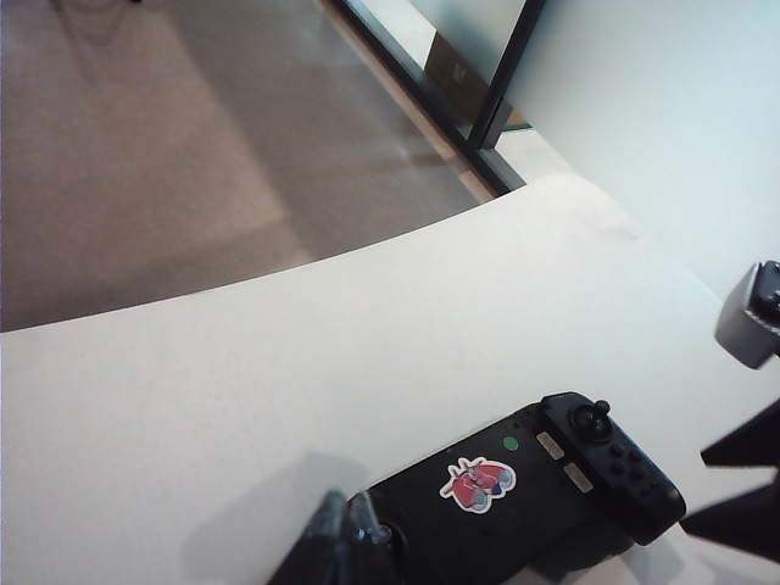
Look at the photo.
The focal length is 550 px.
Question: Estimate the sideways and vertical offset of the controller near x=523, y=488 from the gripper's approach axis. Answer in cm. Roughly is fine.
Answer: 9 cm to the right, 20 cm down

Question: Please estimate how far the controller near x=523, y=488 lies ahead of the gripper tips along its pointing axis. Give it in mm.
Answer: Approx. 184 mm

